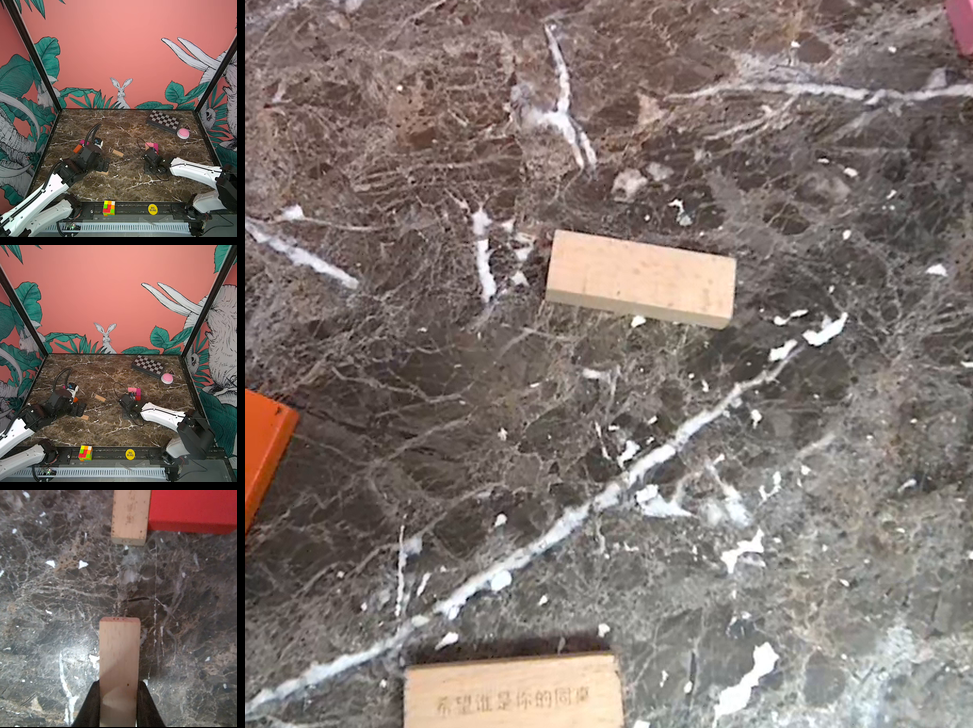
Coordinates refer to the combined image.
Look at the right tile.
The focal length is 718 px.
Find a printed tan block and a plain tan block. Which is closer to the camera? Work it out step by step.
Printed tan block: at (510, 703), depth ≈ 24.6 cm
Plain tan block: at (638, 277), depth ≈ 28.8 cm
Comparison: 24.6 < 28.8
Answer: printed tan block
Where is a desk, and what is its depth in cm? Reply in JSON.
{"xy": [649, 469], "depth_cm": 28.3}
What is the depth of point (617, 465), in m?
0.28
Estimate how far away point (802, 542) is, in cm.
27.8
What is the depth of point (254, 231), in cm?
30.1
